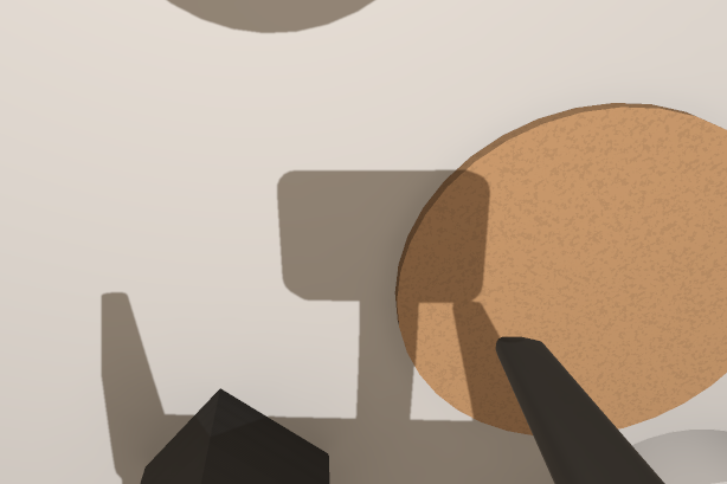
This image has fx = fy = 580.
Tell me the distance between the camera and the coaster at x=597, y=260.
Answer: around 6.1 in
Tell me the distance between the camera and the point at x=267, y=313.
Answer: around 6.6 in
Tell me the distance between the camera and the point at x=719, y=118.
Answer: around 5.6 in
